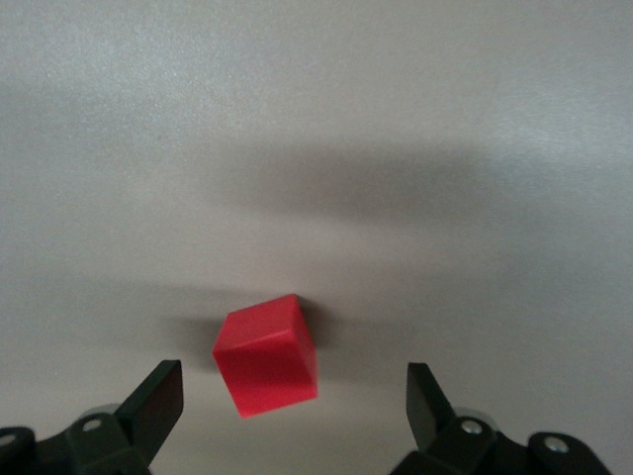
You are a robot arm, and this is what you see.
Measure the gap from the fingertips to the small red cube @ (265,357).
About 0.022 m.

